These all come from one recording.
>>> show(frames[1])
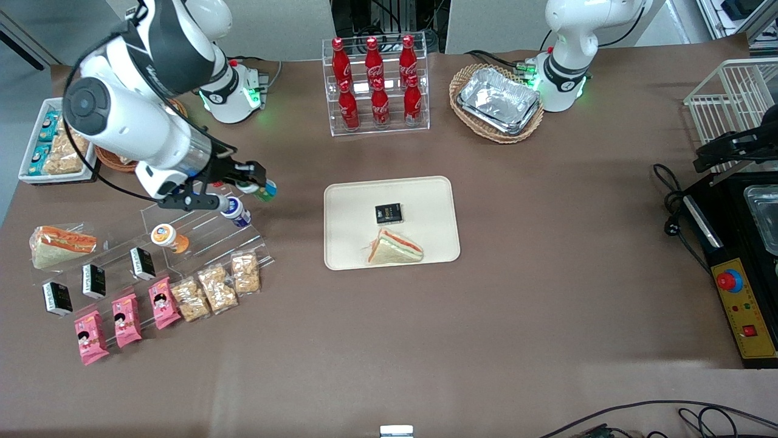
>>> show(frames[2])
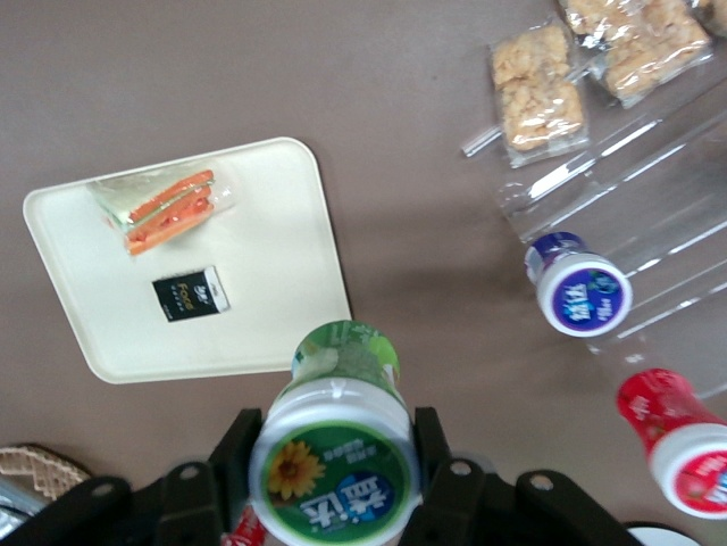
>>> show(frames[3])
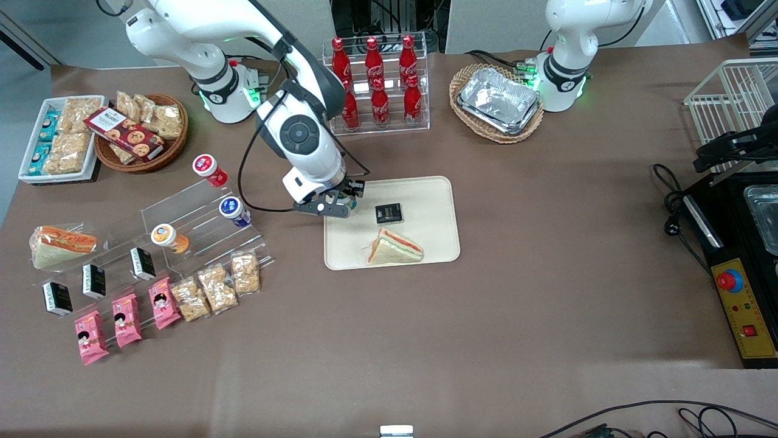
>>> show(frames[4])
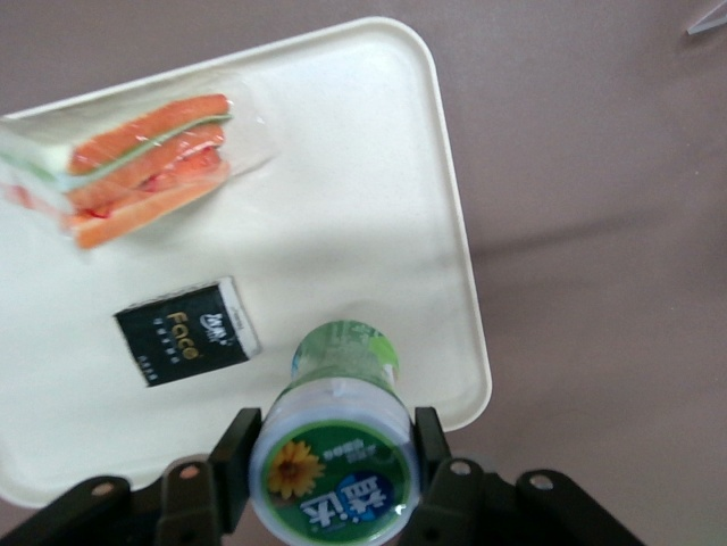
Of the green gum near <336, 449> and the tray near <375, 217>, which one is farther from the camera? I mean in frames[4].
The tray, I'd say.
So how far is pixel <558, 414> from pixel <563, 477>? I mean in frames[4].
approx 24.5 centimeters
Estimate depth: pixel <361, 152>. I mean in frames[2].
Roughly 44.9 centimeters.
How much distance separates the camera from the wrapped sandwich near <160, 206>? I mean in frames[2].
About 42.7 centimeters from the camera.
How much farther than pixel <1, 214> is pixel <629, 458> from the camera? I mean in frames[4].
Pixel <629, 458> is 4.5 centimeters farther back.
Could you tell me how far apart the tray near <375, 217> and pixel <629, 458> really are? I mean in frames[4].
I'd say 26.4 centimeters.
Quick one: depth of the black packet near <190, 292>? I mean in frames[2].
Roughly 50.1 centimeters.
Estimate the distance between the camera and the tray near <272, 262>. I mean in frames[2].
50.3 centimeters or so.
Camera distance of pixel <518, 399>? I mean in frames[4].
About 31.5 centimeters.
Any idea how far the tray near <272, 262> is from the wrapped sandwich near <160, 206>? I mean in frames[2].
About 13.1 centimeters.
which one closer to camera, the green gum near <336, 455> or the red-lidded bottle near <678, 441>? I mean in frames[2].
The green gum is nearer the lens.
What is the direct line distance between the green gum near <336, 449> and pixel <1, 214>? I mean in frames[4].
My estimate is 28.8 centimeters.
